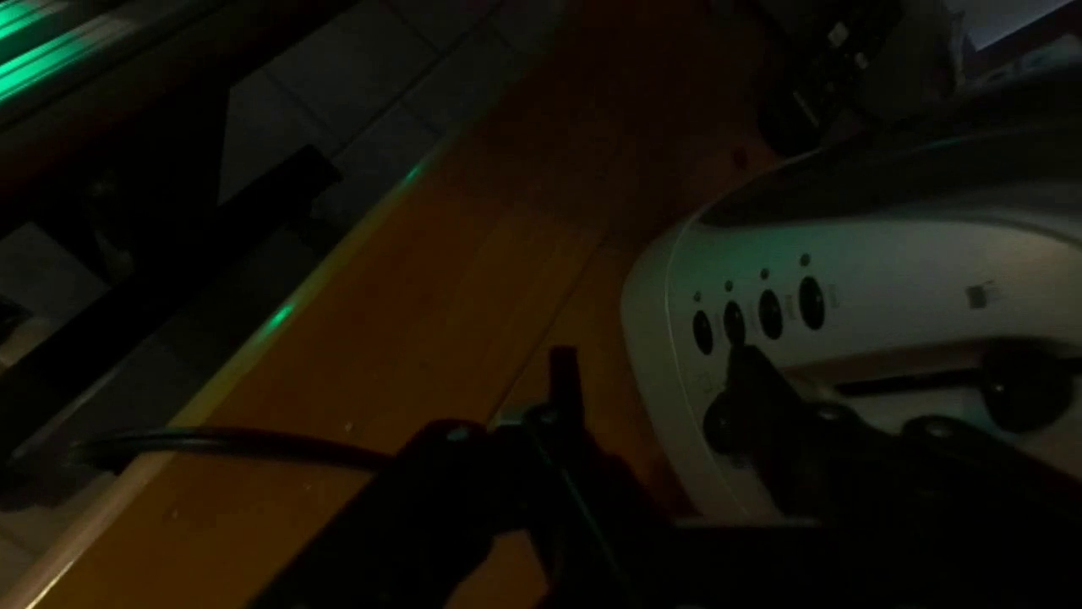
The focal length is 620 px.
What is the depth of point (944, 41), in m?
0.504
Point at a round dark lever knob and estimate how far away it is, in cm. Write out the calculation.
Position in the image: (1027, 383)
Opposite edges: (1026, 346), (1026, 431)
Apparent size = 431 - 346 = 85 px
Physical size ≈ 2.2 cm
Distance = focal length × physical size / apparent size = 620 × 2.2 / 85 = 16.0 cm
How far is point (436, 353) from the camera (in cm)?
24.2
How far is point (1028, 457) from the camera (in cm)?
11.1
